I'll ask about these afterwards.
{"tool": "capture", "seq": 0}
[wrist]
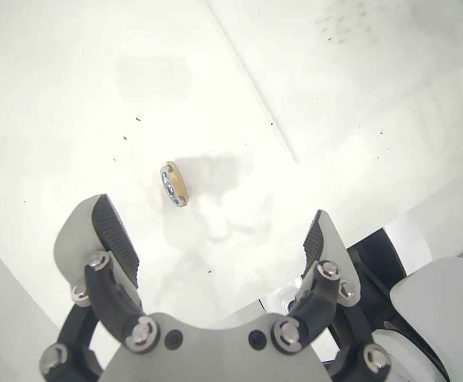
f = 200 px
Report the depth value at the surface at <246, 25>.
The depth is 8.2 in.

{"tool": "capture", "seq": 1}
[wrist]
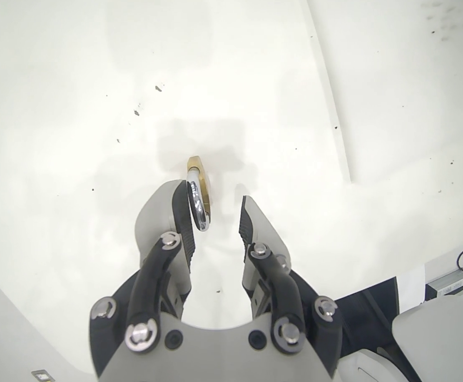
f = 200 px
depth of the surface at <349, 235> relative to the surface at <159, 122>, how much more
Looks like 1.9 in.

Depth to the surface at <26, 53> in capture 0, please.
That's 7.2 in.

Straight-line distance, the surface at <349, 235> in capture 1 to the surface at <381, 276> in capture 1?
3.1 in

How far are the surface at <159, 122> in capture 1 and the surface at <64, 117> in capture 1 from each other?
About 2.9 in apart.

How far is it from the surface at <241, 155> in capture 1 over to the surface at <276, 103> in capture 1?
That's roughly 1.9 in.

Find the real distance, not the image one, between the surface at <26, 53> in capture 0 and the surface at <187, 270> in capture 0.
Roughly 11.6 in.

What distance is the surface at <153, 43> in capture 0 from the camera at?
It's 7.9 in away.

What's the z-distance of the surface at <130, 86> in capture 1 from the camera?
It's 5.7 in away.

